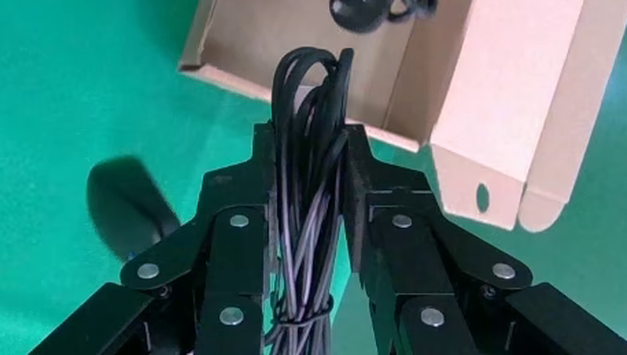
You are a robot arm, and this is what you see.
distance camera to the surface at (18, 63): 35.8 centimeters
measured depth of the surface at (132, 8): 38.2 centimeters
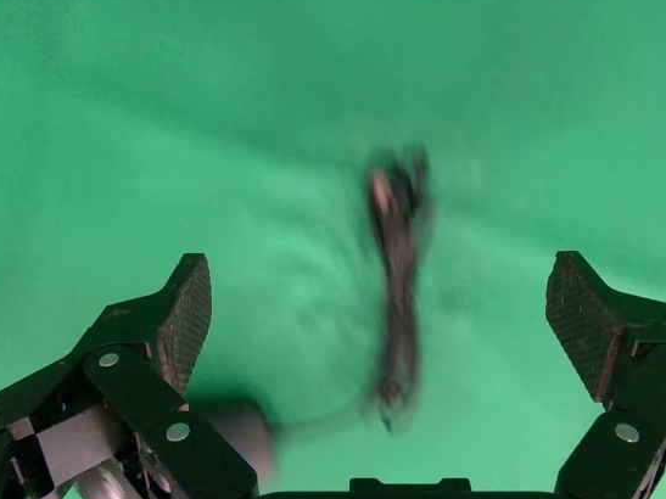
distance camera to the surface at (72, 51): 22.8 centimeters
measured depth of the surface at (224, 11): 22.8 centimeters
